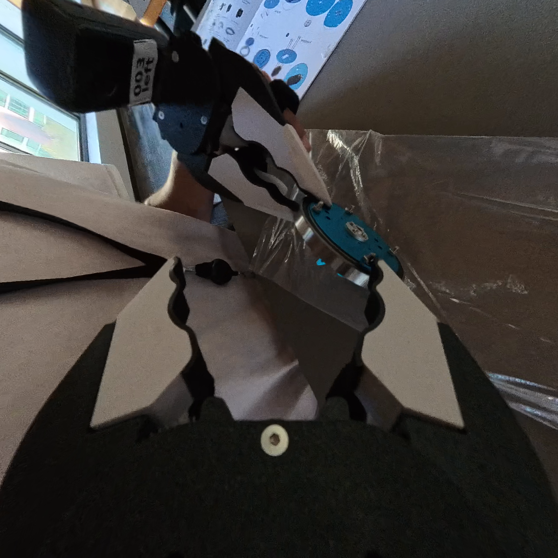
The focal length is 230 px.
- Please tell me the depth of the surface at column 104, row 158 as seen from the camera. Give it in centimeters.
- ~237 centimeters
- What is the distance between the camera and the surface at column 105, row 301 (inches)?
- ~8 inches
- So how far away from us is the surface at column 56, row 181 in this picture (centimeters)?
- ~22 centimeters
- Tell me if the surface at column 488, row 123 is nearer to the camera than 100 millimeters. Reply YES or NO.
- NO
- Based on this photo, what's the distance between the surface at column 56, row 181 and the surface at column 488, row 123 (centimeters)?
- ~37 centimeters
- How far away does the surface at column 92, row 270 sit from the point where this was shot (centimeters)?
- ~20 centimeters
